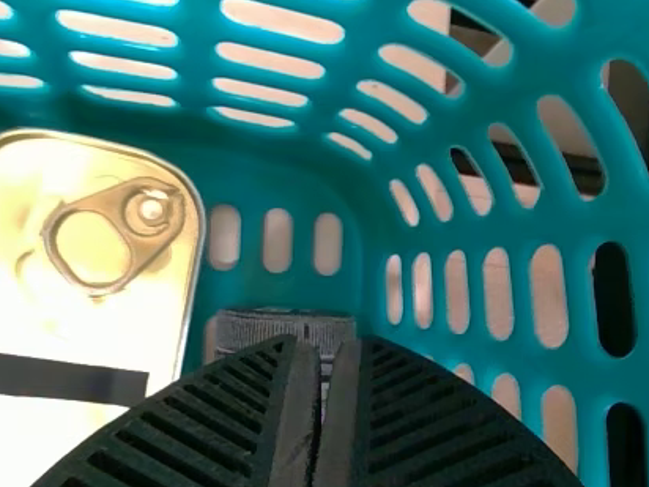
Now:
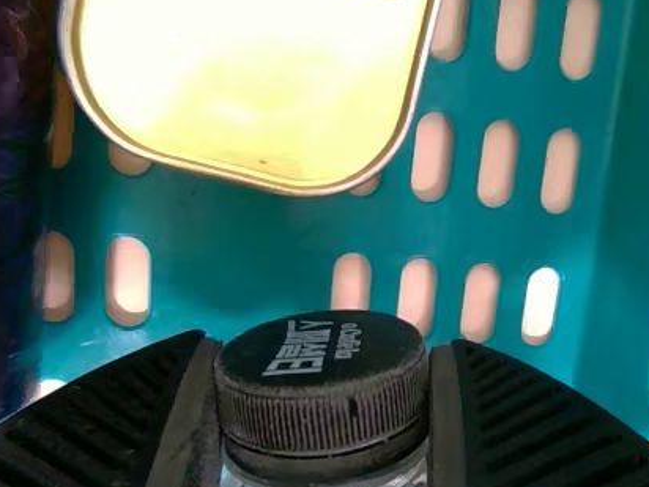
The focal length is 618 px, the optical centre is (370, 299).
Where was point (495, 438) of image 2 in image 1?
on the gripper
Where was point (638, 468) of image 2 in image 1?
on the gripper
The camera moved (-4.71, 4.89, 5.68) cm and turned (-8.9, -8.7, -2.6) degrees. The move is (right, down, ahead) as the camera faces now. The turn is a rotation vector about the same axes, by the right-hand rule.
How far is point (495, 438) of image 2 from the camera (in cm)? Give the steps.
Same point in image 1: it moves with the camera, so can't triangulate
Estimated depth ≈ 9.4 cm
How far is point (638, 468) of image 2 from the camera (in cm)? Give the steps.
Same point in image 1: it moves with the camera, so can't triangulate
Estimated depth ≈ 8.6 cm
